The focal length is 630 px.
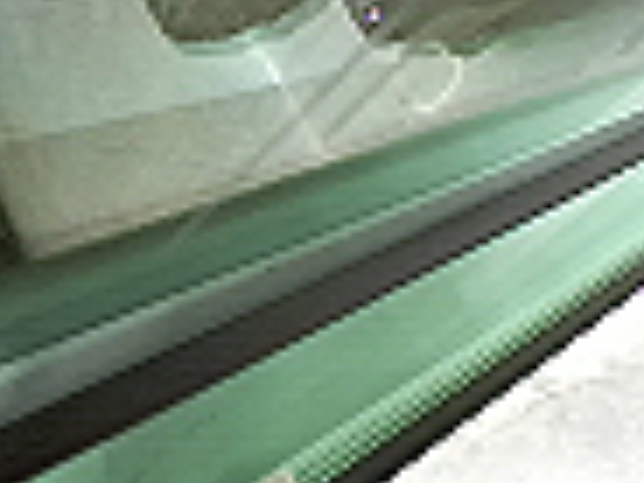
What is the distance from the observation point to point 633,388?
1.000 m

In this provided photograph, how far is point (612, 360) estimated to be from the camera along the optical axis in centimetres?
101.6

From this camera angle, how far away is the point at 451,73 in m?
0.245

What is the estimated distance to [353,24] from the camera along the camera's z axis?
0.751 ft

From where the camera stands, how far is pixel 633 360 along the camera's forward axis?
3.338ft
